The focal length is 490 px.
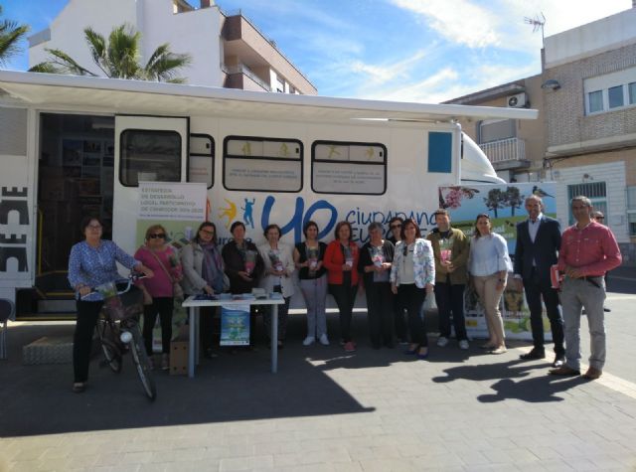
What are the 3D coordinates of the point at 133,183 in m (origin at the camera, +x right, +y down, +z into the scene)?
(-2.26, -0.64, 5.95)

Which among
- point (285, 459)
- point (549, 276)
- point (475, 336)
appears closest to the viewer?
point (285, 459)

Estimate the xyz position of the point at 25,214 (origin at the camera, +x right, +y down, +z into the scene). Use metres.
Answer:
(-3.41, -0.25, 5.66)

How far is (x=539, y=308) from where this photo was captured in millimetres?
5609

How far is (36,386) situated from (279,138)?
151 inches

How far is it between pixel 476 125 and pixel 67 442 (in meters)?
21.9

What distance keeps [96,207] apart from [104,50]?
1029 centimetres

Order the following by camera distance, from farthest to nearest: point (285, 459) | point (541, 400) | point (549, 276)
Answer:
point (549, 276) → point (541, 400) → point (285, 459)

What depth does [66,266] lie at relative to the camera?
7.34 metres

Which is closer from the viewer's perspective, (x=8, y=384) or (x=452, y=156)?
(x=8, y=384)

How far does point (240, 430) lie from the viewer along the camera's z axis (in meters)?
3.70

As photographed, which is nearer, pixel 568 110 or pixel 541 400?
pixel 541 400

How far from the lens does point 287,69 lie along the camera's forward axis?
28.7 m

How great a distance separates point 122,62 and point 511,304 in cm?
1446

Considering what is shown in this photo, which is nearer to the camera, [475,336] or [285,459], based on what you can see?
[285,459]

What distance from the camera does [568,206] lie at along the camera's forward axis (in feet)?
60.6

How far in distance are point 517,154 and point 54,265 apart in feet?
60.1

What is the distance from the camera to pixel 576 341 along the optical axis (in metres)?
5.00

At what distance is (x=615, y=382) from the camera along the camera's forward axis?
4.82 m

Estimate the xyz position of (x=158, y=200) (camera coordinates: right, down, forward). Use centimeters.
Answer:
(-188, -42, 573)

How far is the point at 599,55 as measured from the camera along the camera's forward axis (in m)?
17.7

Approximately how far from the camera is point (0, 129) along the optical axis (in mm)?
5715

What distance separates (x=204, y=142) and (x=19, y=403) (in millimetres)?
3426
